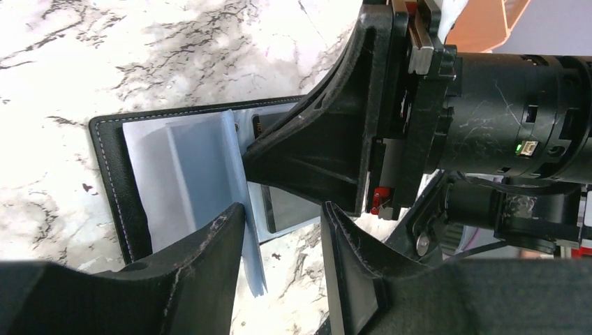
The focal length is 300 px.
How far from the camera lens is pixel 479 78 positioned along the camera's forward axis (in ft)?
0.402

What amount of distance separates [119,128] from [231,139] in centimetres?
6.6

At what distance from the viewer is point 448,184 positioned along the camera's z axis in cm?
40.3

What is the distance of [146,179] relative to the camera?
0.549ft

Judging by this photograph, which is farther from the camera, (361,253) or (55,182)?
(55,182)

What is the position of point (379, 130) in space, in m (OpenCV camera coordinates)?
(0.035, -0.017, 0.130)

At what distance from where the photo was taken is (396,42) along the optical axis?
4.30 inches

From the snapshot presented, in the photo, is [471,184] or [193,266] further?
[471,184]

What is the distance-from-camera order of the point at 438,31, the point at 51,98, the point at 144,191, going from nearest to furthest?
the point at 438,31 < the point at 51,98 < the point at 144,191

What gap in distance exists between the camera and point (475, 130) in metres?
0.124

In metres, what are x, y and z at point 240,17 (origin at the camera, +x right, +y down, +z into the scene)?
(-0.039, -0.103, 0.200)

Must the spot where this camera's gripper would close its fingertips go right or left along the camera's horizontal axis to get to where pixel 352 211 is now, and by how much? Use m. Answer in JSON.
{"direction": "right", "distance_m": 0.036}

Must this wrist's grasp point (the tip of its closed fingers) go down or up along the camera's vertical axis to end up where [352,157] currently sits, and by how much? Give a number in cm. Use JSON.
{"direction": "up", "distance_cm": 2.6}

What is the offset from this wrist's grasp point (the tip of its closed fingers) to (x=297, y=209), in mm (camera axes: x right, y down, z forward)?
(6, 11, 85)

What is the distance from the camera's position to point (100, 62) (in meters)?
0.152

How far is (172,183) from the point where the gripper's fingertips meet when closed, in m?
0.067

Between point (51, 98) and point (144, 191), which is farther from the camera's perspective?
point (144, 191)

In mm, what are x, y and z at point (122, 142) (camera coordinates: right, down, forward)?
(-94, -15, 160)

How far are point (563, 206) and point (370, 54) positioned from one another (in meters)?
0.311

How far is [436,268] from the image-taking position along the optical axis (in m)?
0.040

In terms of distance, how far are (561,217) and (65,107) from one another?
411 mm

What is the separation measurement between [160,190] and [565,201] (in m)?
0.368

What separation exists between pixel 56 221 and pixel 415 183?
0.559 ft

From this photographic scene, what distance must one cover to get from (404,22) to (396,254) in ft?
0.258

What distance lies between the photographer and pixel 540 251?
31.3cm

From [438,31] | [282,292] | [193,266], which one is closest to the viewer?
[193,266]

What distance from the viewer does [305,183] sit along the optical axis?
0.176 m
